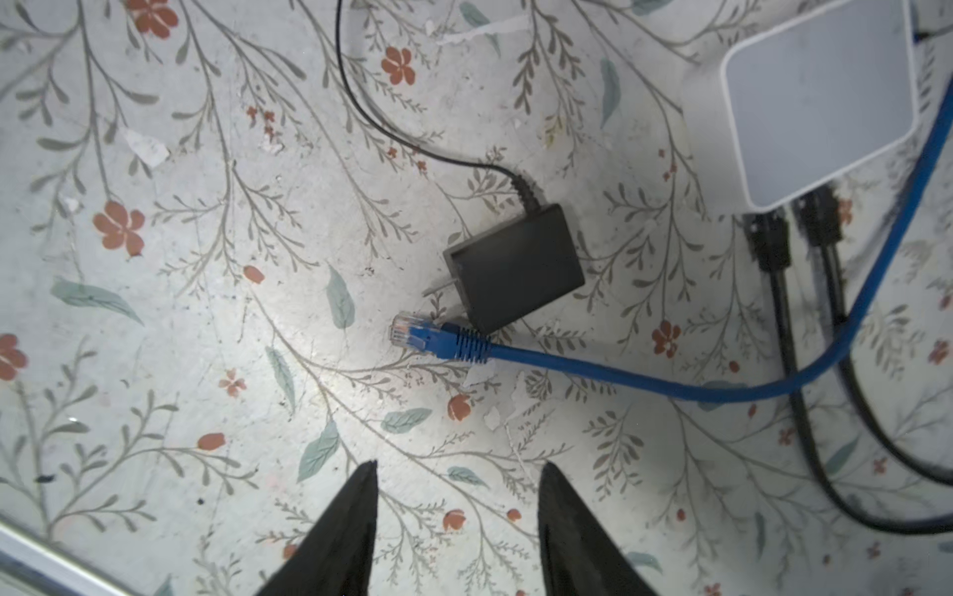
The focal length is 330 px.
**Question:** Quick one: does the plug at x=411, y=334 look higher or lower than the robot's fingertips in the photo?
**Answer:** higher

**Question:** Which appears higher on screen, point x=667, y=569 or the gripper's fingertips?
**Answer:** the gripper's fingertips

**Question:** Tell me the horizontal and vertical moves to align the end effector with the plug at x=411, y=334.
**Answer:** left by 1.9 cm; up by 0.7 cm

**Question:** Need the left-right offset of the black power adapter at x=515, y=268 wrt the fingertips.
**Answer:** right by 2.4 cm

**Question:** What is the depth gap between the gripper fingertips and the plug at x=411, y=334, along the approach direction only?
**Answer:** 5.9 cm

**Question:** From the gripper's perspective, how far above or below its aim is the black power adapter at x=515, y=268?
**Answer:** up by 3.5 cm

